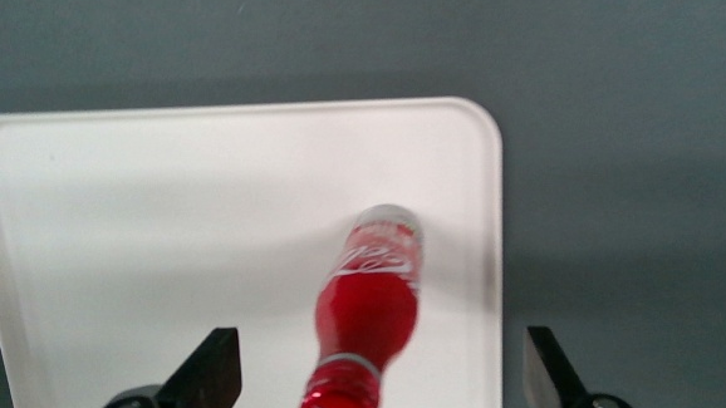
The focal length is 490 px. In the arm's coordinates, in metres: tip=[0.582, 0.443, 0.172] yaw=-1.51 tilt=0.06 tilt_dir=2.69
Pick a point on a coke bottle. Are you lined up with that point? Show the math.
Coke bottle: at (363, 345)
Where the gripper would land: (402, 201)
Gap right in the image ≈ -0.007 m
Gap up in the image ≈ -0.014 m
Image right, in the arm's axes = (cos(yaw), sin(yaw)) = (cos(-1.51), sin(-1.51)) = (0.061, -0.998)
Image up, in the arm's axes = (-sin(yaw), cos(yaw)) = (0.998, 0.061)
Move = gap right × image right + gap up × image up = -0.007 × (0.061, -0.998) + (-0.014) × (0.998, 0.061) = (-0.014, 0.006) m
Target = tip + move = (0.582, 0.443) + (-0.014, 0.006) = (0.568, 0.449) m
Length of the move = √((-0.014)² + 0.006²) = 0.015 m
Lined up (within 0.02 m)? 0.015 < 0.02, so yes
